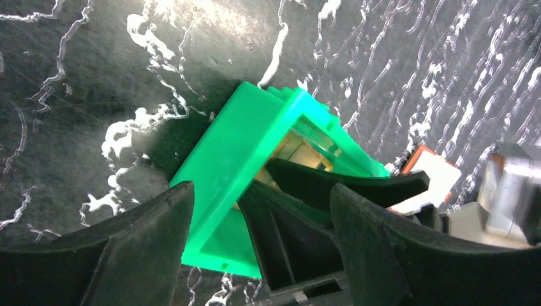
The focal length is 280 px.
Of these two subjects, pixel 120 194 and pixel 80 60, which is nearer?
pixel 80 60

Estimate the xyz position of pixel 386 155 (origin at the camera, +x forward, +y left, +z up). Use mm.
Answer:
(355, -157, 0)

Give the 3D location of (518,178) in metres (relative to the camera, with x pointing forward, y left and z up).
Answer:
(0.122, -0.114, -0.010)

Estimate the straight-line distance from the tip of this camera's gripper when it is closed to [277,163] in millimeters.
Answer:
86

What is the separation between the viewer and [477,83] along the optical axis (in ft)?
1.272

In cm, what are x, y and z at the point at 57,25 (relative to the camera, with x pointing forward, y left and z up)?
(14.7, 11.2, 7.0)

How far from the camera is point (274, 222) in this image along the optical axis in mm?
178

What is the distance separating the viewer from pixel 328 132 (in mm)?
176

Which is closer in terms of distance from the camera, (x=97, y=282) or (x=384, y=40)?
(x=97, y=282)

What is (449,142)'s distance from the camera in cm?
42.3

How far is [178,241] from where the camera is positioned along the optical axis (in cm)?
12.8

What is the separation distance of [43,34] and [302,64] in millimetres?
174

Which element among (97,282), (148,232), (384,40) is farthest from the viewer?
(384,40)

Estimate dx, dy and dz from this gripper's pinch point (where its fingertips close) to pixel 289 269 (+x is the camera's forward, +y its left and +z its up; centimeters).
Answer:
(2.2, -1.8, -5.3)

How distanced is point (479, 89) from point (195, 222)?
0.446m

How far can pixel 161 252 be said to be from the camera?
0.351ft

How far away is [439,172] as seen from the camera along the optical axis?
424 mm

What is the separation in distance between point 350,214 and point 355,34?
190mm

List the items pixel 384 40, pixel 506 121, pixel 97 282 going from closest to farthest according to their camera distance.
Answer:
pixel 97 282
pixel 384 40
pixel 506 121

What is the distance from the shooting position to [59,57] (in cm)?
15.3

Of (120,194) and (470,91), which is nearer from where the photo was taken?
(120,194)

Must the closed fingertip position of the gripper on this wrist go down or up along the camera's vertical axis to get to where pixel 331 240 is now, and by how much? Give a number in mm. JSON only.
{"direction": "down", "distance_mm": 29}

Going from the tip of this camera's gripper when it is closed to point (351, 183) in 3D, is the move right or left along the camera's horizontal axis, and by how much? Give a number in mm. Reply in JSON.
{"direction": "right", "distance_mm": 65}

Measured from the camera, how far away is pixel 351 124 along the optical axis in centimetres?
29.5

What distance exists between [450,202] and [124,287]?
60.8 centimetres

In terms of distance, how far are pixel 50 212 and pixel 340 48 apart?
0.852 ft

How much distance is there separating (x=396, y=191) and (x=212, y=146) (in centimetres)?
12.9
